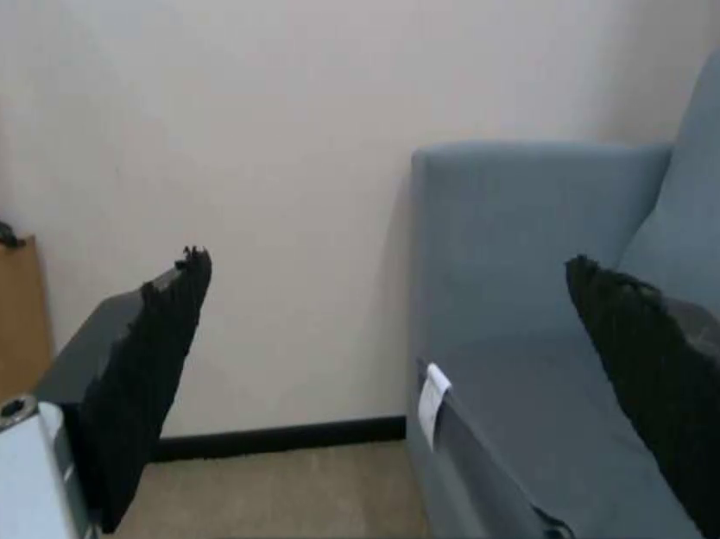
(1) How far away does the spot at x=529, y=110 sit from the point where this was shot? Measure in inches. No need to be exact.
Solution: 40 inches
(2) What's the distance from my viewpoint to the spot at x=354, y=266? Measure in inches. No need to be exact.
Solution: 40 inches
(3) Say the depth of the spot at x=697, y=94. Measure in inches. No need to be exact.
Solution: 33 inches
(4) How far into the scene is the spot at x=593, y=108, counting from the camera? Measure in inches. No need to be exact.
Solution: 41 inches
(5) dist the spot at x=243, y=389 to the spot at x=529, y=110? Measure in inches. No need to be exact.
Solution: 34 inches
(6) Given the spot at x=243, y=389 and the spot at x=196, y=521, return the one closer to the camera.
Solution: the spot at x=196, y=521
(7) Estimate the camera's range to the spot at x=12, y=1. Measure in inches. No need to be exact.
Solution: 32 inches
